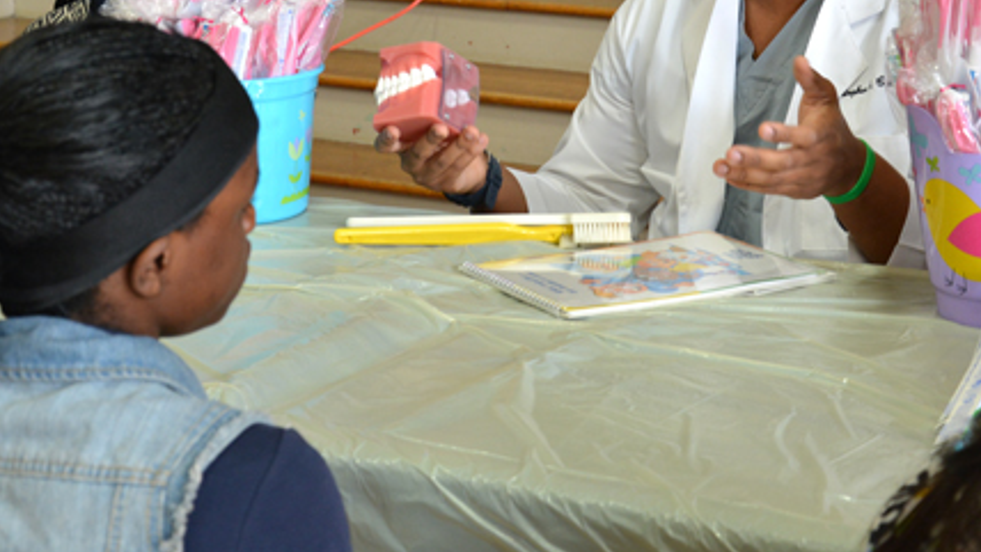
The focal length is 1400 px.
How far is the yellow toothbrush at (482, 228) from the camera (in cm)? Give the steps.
Edge pixels: (335, 230), (632, 228)
Actual size parallel to the image plane ≈ 33.0 cm
Apparent size = √((632 - 335)² + (230 - 228)²) = 297 px
Depth = focal length × actual size / apparent size = 1400 × 33.0 / 297 = 155.6 cm
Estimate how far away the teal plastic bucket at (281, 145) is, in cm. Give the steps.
Edge pixels: (282, 76), (293, 217)
Actual size parallel to the image plane ≈ 16.5 cm
Apparent size = √((293 - 282)² + (217 - 76)²) = 141 px
Depth = focal length × actual size / apparent size = 1400 × 16.5 / 141 = 163.8 cm
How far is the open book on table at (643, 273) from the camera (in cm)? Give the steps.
Edge pixels: (461, 266), (825, 278)
Actual size parallel to the image plane ≈ 37.0 cm
Apparent size = √((825 - 461)² + (278 - 266)²) = 364 px
Depth = focal length × actual size / apparent size = 1400 × 37.0 / 364 = 142.3 cm
